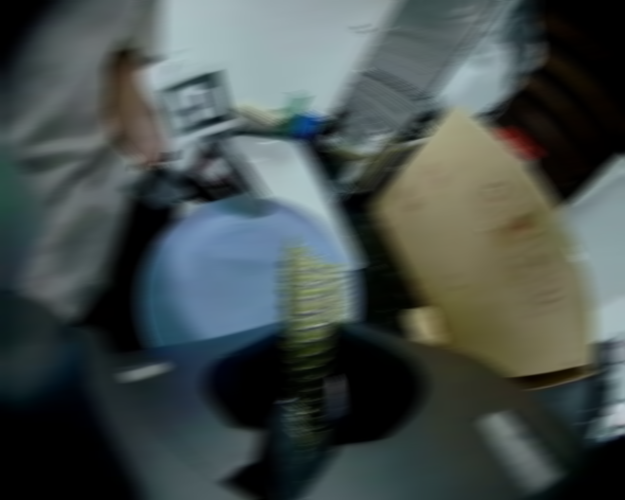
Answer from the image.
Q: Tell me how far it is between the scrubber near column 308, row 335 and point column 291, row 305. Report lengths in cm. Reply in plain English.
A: Going straight from the scrubber near column 308, row 335 to point column 291, row 305 covers 1.8 cm.
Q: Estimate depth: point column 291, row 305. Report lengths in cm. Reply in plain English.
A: The distance between the camera and point column 291, row 305 comes out to 7.9 cm.
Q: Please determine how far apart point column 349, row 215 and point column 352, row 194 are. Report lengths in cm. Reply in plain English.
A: The straight-line distance between point column 349, row 215 and point column 352, row 194 is 8.1 cm.
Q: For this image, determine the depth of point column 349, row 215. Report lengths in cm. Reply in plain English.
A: From where the picture was taken, point column 349, row 215 is about 34.3 cm away.
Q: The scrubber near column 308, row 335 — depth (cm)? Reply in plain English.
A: The camera sees the scrubber near column 308, row 335 at a depth of 7.8 cm.
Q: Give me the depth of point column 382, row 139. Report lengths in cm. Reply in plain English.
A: The distance between the camera and point column 382, row 139 comes out to 25.9 cm.
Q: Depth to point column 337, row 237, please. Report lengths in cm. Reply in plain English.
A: The photo places point column 337, row 237 at a depth of 35.5 cm.
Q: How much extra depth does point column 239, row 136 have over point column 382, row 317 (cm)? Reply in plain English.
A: Taking point column 382, row 317 as the reference, point column 239, row 136 is farther away by 11.5 cm.
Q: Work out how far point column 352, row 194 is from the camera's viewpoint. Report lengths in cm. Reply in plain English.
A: Judging by eye, point column 352, row 194 is 38.6 cm from the camera.
